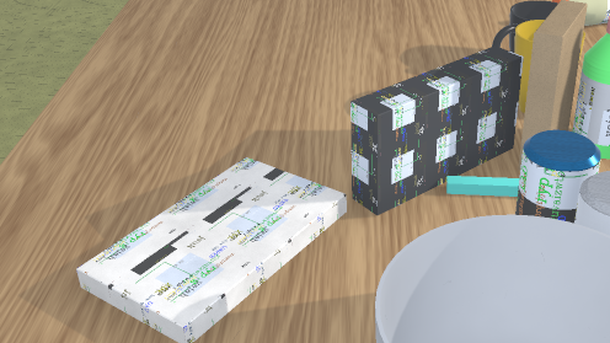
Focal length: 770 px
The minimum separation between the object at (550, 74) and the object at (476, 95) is 1.7cm.
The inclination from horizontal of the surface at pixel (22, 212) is 0 deg.
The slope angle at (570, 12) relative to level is 1 deg.
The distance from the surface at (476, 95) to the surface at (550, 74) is 6.9cm.
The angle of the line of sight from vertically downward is 58 deg.
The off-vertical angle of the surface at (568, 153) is 90 deg.
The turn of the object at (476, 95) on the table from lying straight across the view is 36 deg.
